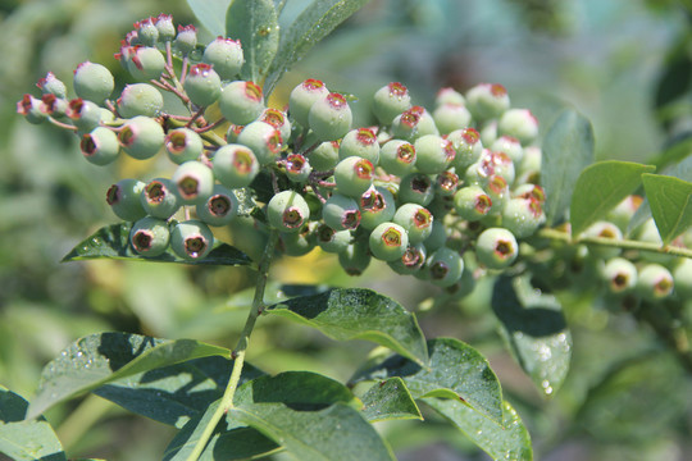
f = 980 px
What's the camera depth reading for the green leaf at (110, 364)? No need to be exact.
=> ~9 inches
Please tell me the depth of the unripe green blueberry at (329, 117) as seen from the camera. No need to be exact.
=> ~10 inches
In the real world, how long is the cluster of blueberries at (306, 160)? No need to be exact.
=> ~5 inches
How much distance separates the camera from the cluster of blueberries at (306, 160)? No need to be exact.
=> ~10 inches
